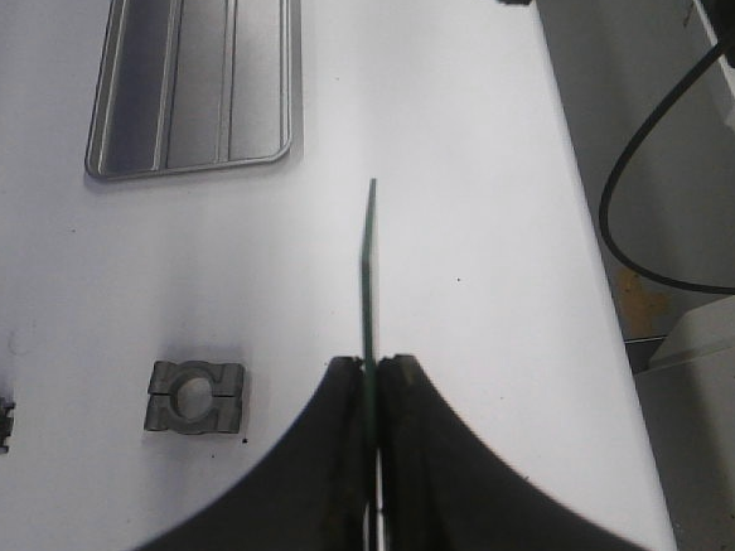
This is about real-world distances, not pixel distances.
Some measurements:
Straight-line distance, the spot at (367, 93) to the spot at (48, 54)? -> The distance from the spot at (367, 93) to the spot at (48, 54) is 25.8 cm.
Is the spot at (604, 492) further back in the scene than the spot at (451, 188)? -> No.
Which is nearest the camera out of the spot at (283, 38) and the spot at (562, 367)? -> From the camera's viewpoint, the closer of the spot at (283, 38) and the spot at (562, 367) is the spot at (562, 367).
From the camera, how far is the spot at (367, 93)? -> The distance from the camera to the spot at (367, 93) is 42.8 cm.
Depth to the spot at (48, 54), please. -> Measured from the camera, the spot at (48, 54) is 48.2 cm away.
Would the spot at (77, 226) be more than 91 cm from the camera in this shot? -> No.
